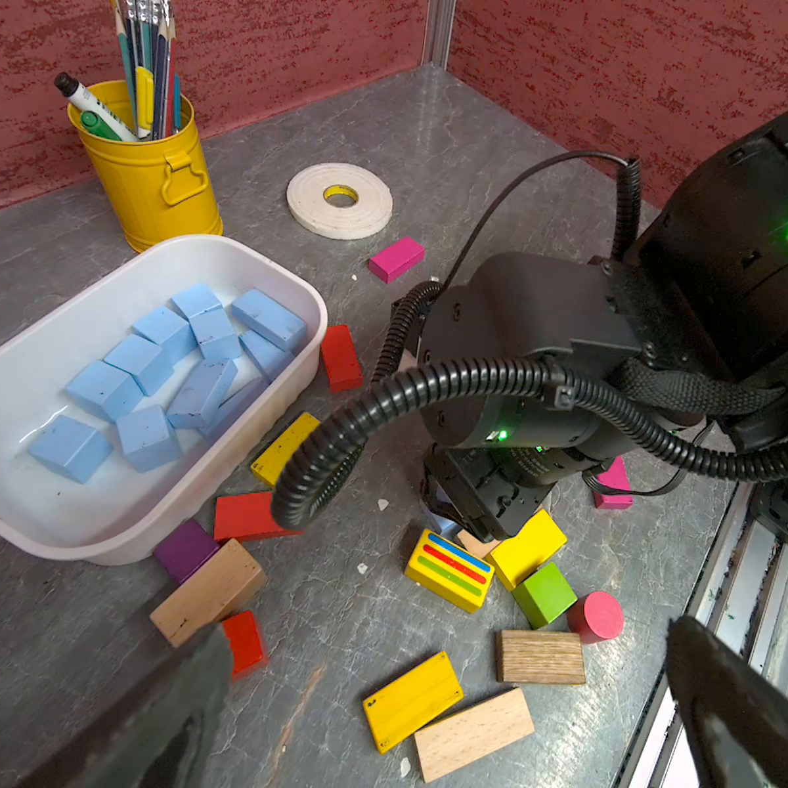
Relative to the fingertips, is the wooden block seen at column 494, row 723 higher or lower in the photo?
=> lower
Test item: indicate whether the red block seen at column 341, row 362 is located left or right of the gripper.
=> left
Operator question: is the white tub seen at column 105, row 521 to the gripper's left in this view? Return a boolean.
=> true
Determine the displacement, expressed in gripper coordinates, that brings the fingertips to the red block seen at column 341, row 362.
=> left by 0.097 meters, down by 0.074 meters, forward by 0.310 meters
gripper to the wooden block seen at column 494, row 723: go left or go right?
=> right
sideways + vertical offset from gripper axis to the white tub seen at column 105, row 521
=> left by 0.241 meters, down by 0.130 meters
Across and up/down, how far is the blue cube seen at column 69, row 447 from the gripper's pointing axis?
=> left by 0.261 meters, down by 0.083 meters
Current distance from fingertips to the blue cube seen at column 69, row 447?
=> 0.335 meters
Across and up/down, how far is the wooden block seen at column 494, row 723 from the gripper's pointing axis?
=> right by 0.030 meters, down by 0.217 meters
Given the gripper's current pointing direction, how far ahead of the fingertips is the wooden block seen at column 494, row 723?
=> 0.099 meters
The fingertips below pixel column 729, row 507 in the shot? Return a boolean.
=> true
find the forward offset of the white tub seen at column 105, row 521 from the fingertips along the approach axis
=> 0.177 meters
